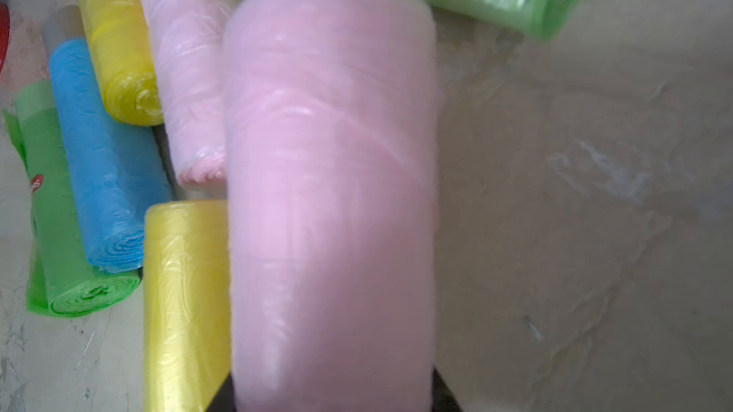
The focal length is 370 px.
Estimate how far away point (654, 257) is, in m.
0.100
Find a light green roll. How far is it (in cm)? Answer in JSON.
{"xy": [71, 289], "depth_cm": 19.6}
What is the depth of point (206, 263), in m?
0.145
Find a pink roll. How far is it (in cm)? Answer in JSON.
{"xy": [332, 72], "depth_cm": 7.6}
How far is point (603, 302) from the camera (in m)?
0.104
